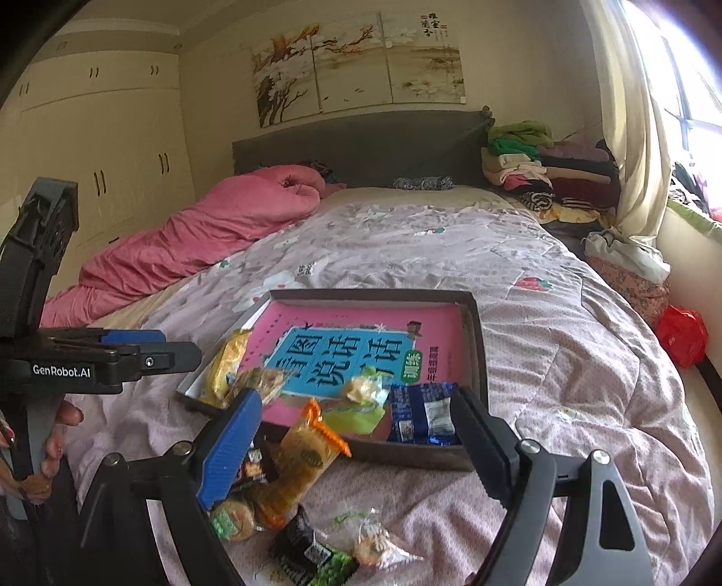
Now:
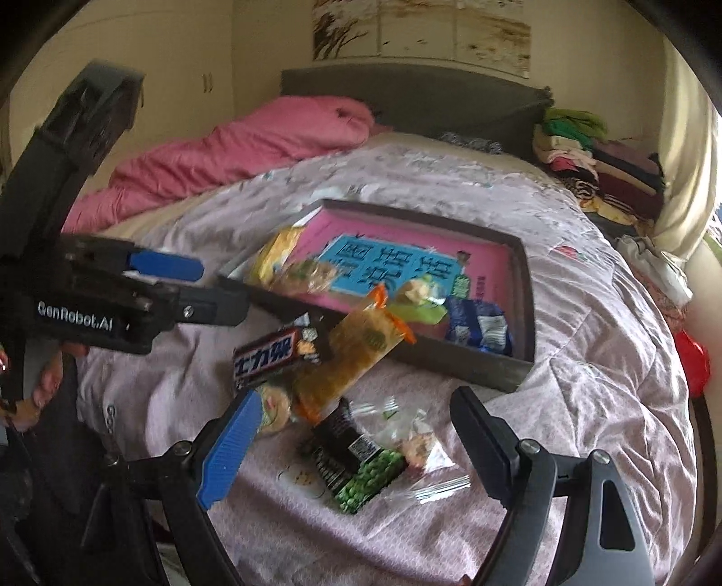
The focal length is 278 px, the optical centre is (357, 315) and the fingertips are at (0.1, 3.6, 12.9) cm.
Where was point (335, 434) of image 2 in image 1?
[292, 542]
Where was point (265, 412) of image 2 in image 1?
[232, 523]
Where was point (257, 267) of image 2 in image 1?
[211, 381]
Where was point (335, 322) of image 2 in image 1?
[279, 440]
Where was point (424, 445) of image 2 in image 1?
[374, 546]
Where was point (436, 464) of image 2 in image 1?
[389, 561]
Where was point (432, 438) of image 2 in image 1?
[382, 538]
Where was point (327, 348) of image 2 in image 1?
[272, 468]
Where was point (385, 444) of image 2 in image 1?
[337, 548]
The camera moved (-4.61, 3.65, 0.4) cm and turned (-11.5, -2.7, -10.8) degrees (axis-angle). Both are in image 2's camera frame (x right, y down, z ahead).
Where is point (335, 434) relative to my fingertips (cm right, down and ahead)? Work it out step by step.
In image 1: (292, 542)
Lens distortion: too large to triangulate
Depth by eye ≈ 15.4 cm
Right of the camera ≈ -1.3 cm
Down from the camera ≈ 7.1 cm
Offset = (right, down, depth) - fingertips = (-1.3, 7.1, 15.4) - (0.1, 3.6, 12.9) = (-1.4, 3.5, 2.5) cm
If I closed now, would that point be between the fingertips? no
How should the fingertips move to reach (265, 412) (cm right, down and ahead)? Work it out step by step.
In image 1: (232, 523)
Lens distortion: too large to triangulate
Depth by eye ≈ 17.1 cm
Right of the camera ≈ -6.2 cm
Down from the camera ≈ 6.5 cm
Offset = (right, down, depth) - fingertips = (-6.2, 6.5, 17.1) - (0.1, 3.6, 12.9) = (-6.3, 2.9, 4.2) cm
If I closed now, would that point be between the fingertips? no
